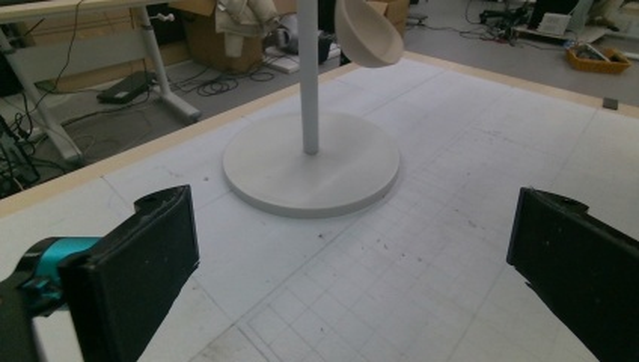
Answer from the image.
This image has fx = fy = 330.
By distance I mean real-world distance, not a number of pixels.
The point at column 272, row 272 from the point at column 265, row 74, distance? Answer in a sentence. Going straight from the point at column 272, row 272 to the point at column 265, row 74 covers 2.239 m.
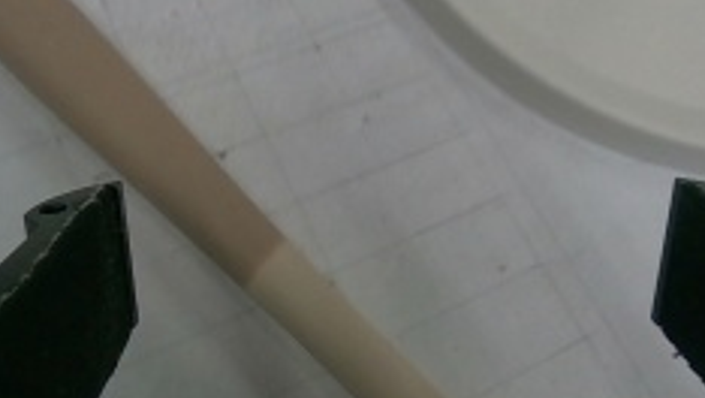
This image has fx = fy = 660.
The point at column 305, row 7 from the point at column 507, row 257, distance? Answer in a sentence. Going straight from the point at column 305, row 7 to the point at column 507, row 257 covers 0.087 m.
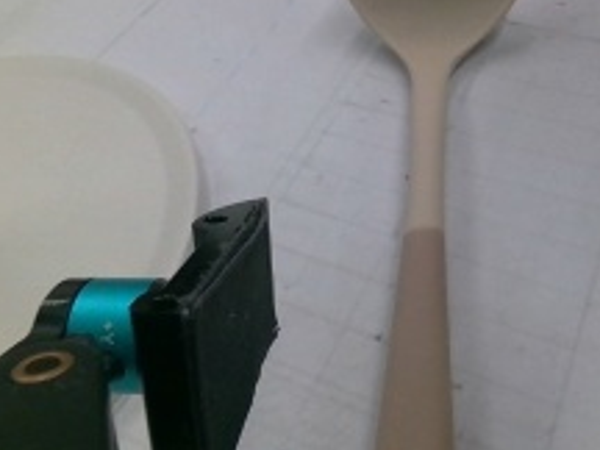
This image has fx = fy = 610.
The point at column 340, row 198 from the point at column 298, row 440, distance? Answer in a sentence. Going straight from the point at column 340, row 198 to the point at column 298, row 440 covers 0.092 m.
